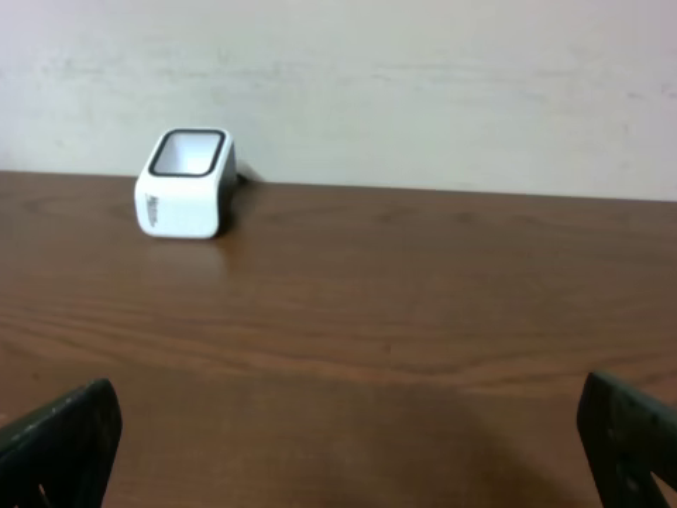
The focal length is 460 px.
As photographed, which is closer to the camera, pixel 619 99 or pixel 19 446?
pixel 19 446

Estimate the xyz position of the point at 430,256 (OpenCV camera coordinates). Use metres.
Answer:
(0.093, 0.002, 0.458)

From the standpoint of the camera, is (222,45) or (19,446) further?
(222,45)

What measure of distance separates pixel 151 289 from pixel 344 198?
0.851 ft

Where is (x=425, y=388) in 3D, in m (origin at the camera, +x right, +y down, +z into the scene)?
(0.059, 0.092, 0.313)

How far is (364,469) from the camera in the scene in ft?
0.861

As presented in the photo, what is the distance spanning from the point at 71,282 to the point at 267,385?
23.6cm

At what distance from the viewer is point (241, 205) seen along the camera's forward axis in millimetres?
561

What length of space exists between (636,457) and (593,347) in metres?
0.303

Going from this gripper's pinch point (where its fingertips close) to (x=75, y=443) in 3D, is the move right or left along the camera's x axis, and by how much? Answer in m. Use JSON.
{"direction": "left", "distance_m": 0.046}

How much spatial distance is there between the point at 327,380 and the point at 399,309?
0.318 feet

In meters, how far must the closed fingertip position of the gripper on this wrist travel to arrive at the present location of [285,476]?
0.191

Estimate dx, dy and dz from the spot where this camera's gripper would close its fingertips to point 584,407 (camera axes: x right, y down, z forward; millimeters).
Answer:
(50, -3, -2)

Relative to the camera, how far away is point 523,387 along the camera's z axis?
31.2cm

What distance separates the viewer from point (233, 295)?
1.336 feet

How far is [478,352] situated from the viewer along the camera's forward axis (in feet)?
1.119

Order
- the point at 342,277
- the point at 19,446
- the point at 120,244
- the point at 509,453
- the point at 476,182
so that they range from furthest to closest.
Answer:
the point at 476,182, the point at 120,244, the point at 342,277, the point at 509,453, the point at 19,446

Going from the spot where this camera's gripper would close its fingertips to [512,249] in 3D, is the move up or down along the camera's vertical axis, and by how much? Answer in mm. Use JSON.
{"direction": "up", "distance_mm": 40}

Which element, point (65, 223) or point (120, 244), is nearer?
point (120, 244)

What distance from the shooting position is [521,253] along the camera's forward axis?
18.14 inches

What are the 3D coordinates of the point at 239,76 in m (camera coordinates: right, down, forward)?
(-0.119, -0.212, 0.545)

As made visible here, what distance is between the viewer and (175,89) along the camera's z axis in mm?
563

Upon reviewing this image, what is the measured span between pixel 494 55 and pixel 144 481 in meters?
0.507

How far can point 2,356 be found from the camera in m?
0.344

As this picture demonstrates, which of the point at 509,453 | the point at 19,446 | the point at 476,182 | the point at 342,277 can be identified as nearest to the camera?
the point at 19,446

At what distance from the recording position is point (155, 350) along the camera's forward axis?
348 millimetres

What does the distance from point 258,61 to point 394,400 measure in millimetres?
416
